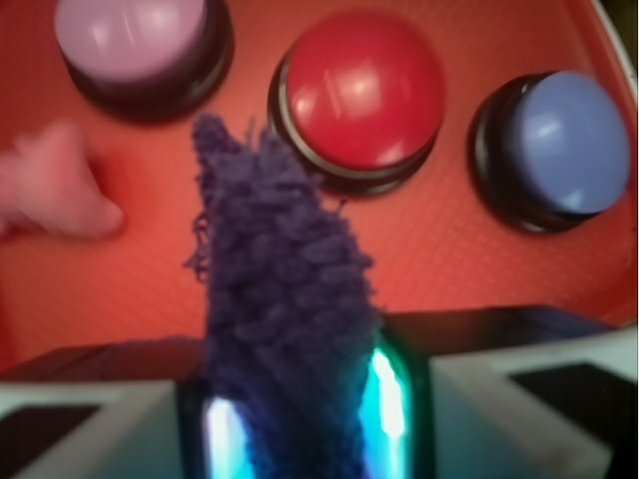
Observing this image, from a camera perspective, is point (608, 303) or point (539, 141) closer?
point (539, 141)

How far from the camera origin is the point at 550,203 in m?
0.15

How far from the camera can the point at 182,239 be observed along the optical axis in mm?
166

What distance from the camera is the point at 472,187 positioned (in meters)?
0.18

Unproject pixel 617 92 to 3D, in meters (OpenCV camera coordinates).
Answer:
(0.202, -0.098, 0.185)

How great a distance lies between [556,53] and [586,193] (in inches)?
3.96

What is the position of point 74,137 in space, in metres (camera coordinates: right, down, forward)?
(-0.099, -0.046, 0.136)

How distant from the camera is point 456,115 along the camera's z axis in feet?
0.58

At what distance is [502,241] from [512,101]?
0.239ft

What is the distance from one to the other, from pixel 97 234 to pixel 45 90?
3.48 inches

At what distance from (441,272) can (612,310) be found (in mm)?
115

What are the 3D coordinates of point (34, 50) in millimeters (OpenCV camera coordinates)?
(-149, -107, 163)

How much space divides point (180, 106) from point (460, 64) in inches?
6.05

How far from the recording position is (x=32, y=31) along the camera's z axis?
0.16 meters

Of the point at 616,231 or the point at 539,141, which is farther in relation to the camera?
the point at 616,231

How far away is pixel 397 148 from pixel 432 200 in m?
0.04

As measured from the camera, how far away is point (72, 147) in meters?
0.13

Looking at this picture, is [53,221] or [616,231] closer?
[53,221]

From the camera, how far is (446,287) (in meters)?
0.17

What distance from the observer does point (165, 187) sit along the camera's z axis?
0.17 meters

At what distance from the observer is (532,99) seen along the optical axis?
146 millimetres
